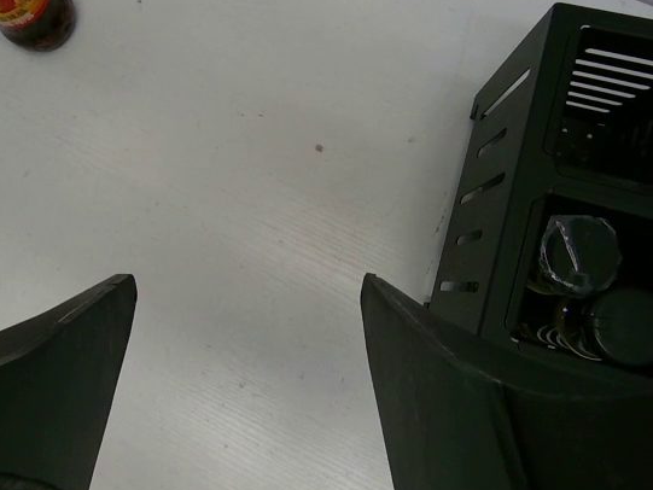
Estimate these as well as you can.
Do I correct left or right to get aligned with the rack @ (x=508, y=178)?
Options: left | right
right
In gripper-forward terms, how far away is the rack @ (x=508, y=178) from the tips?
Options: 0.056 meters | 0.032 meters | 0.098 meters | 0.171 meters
0.098 meters
